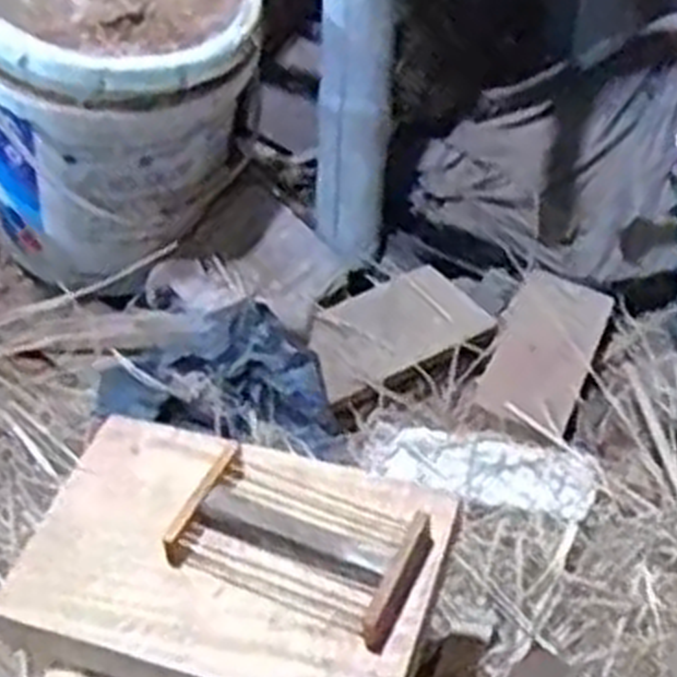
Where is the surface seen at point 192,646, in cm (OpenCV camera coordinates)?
(-9.7, 20.4, 77.2)

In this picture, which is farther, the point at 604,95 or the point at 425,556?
the point at 604,95

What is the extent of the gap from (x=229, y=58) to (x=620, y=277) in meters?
0.498

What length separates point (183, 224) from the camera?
124.5 cm

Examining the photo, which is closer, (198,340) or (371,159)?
(198,340)

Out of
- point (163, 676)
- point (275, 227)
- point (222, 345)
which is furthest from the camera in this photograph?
point (275, 227)

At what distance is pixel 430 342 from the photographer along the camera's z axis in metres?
1.179

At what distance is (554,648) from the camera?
37.52 inches

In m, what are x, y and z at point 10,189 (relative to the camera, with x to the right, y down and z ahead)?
(-0.365, -0.166, 1.282)

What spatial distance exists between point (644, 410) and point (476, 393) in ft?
0.569

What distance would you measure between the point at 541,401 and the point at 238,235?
0.379m

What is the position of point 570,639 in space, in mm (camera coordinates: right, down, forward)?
(190, 246, 958)

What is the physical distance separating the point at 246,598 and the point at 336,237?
575mm

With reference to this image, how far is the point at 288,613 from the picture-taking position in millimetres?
772

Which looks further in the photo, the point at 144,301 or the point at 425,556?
the point at 144,301

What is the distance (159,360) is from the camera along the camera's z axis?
1.140 meters

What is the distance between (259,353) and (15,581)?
1.241ft

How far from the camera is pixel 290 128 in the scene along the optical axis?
4.938 ft

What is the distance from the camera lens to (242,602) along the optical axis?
78.9 cm

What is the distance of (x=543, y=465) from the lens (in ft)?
3.589

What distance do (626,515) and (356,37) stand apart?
0.541m

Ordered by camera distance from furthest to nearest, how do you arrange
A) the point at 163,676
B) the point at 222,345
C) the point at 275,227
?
the point at 275,227 > the point at 222,345 > the point at 163,676

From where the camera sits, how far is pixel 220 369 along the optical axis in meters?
1.126
